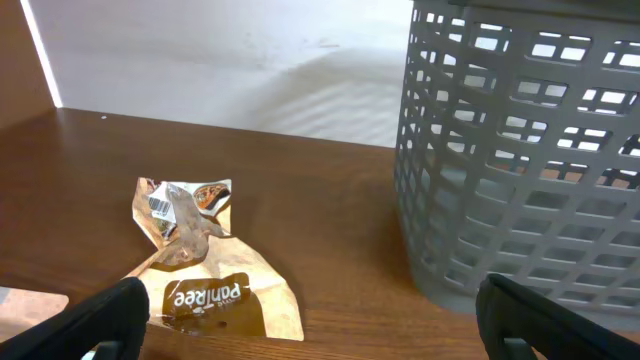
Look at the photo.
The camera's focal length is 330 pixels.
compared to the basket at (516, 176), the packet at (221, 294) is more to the left in this shot.
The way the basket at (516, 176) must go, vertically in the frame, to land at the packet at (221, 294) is down.
